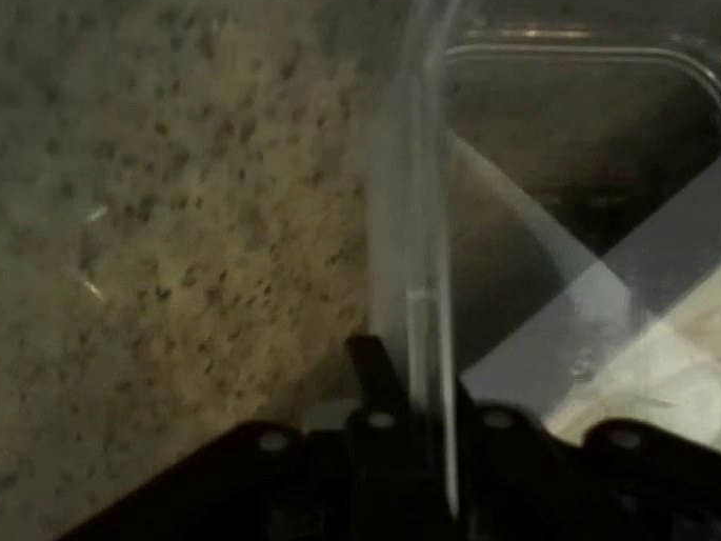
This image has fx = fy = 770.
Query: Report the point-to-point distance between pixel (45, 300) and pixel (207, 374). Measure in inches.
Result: approximately 2.4 inches
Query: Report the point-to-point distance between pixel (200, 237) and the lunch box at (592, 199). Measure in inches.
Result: approximately 5.7 inches
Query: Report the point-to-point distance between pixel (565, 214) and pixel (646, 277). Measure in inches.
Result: approximately 1.3 inches
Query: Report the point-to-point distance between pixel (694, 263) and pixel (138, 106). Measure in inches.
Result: approximately 7.3 inches
